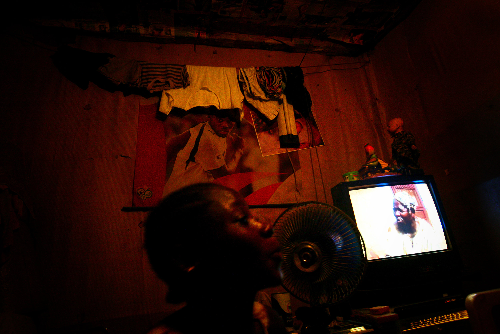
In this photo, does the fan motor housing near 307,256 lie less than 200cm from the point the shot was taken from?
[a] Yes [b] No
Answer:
a
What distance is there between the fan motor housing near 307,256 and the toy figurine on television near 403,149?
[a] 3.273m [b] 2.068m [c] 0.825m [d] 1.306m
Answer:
c
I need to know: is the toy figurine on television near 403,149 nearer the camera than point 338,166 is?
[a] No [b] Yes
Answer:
b
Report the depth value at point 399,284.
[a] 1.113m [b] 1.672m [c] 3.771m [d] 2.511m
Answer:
a
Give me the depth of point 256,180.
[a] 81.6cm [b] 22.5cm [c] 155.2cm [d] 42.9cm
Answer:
c
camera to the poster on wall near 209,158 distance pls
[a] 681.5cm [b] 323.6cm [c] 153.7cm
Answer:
c
